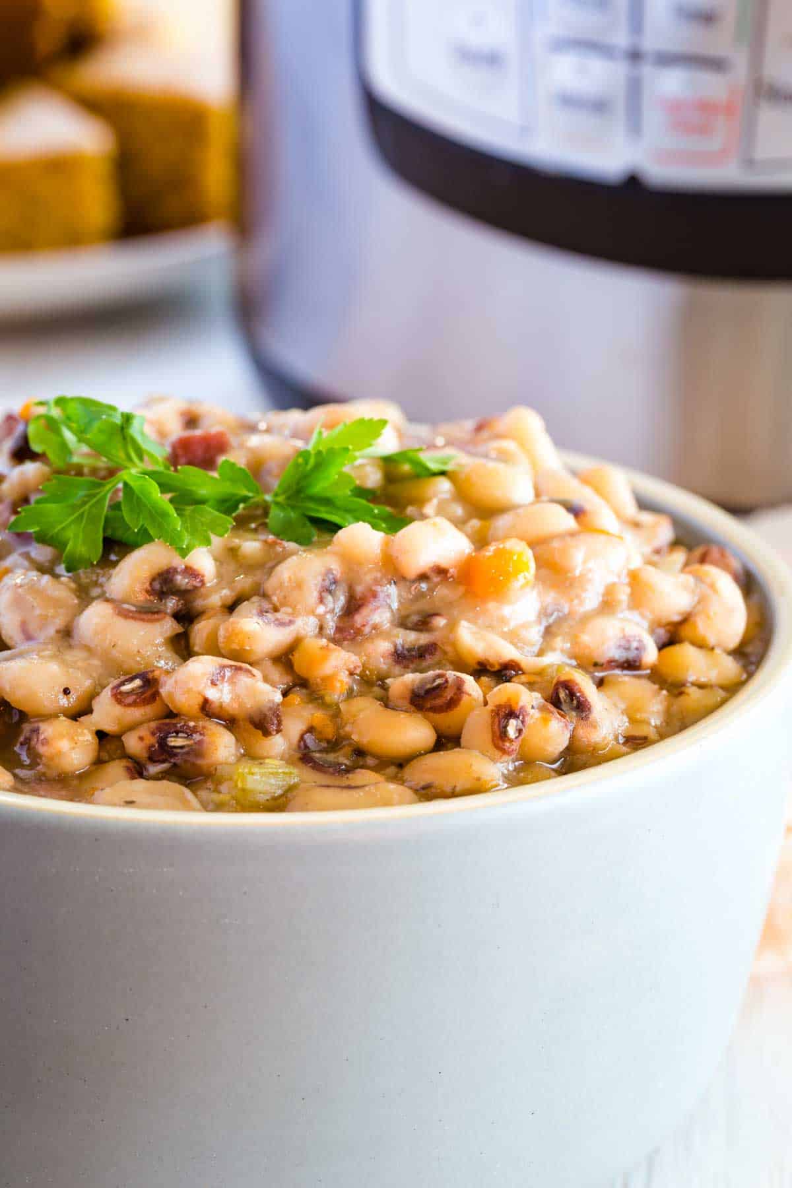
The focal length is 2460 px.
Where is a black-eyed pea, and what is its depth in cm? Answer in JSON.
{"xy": [348, 797], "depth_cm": 30.9}
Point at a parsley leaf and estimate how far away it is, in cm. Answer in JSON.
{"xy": [328, 486], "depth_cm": 35.2}
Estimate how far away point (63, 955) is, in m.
0.304
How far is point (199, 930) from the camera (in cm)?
30.1
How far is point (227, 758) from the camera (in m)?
0.319
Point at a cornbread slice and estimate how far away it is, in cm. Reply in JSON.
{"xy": [162, 129], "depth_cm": 72.2}
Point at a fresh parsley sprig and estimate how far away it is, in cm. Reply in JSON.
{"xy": [190, 488], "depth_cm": 35.0}
